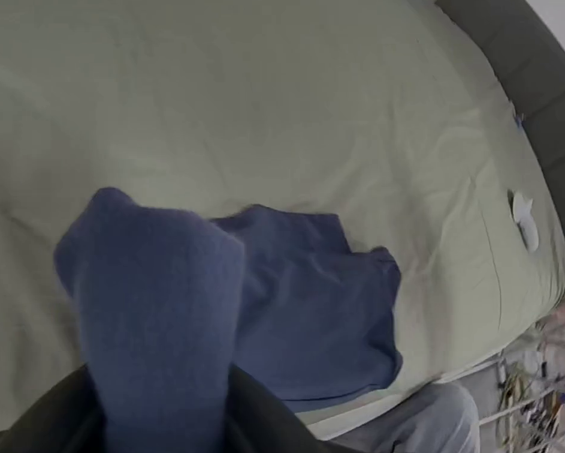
Query: How much further from the lens than the spot at pixel x=29, y=150 is the spot at pixel x=440, y=386? Report lengths in inches. Number only.
Result: 7.6
Query: At what distance from the camera does the spot at pixel x=305, y=131 appear? Report lengths in inches. Number only.
Result: 15.1
Query: How far from the camera would you say the spot at pixel x=221, y=194 is? Report lengths in inches. Number only.
Result: 11.6
Query: Estimate the camera's range to the spot at pixel x=279, y=284. Report lengths in inches. Number only.
Result: 11.2
Query: Give the depth of the spot at pixel x=266, y=19 relative to the camera. Report lengths in inches. Number only.
Result: 17.4
